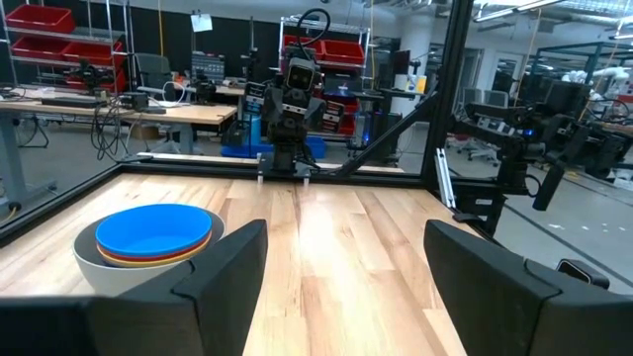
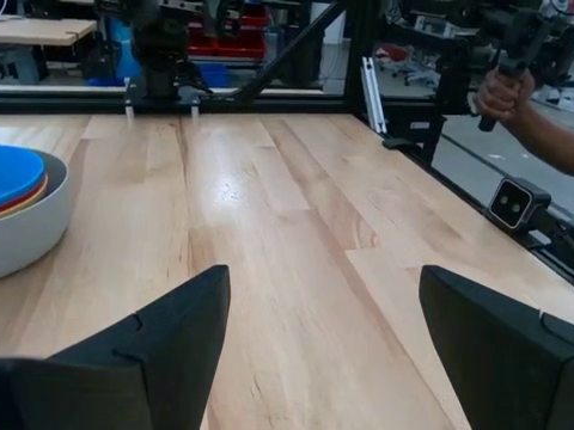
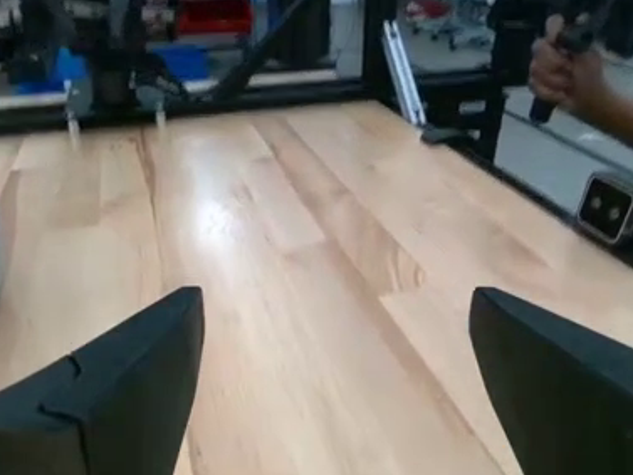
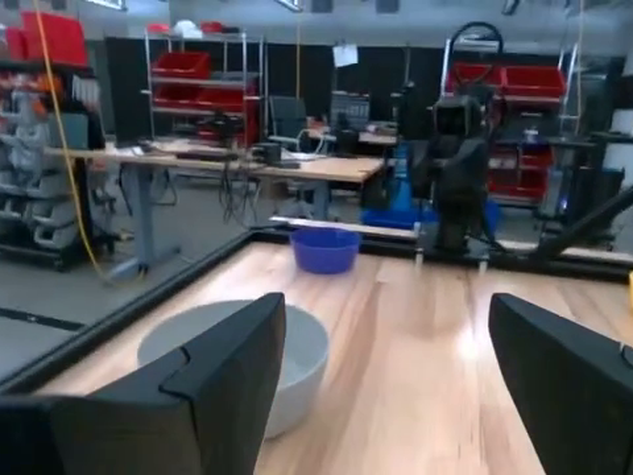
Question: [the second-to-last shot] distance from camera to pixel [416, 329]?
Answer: The depth is 0.4 metres.

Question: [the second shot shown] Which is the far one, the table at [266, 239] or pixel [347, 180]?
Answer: Pixel [347, 180], I'd say.

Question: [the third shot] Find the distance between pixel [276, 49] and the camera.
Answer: Its depth is about 0.8 metres.

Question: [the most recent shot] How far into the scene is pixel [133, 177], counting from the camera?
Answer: 3.3 metres from the camera.

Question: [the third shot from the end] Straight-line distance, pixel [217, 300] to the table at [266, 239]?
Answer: They're about 0.3 metres apart.

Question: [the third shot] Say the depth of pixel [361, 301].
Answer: About 0.4 metres.

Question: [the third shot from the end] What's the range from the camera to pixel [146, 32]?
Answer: It's about 0.6 metres away.

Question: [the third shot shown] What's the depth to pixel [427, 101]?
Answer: Depth: 0.9 metres.

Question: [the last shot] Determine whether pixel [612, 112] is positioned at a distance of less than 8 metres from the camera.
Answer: yes

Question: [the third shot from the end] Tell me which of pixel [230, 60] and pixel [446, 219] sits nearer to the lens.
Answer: It looks like pixel [446, 219] is nearer.

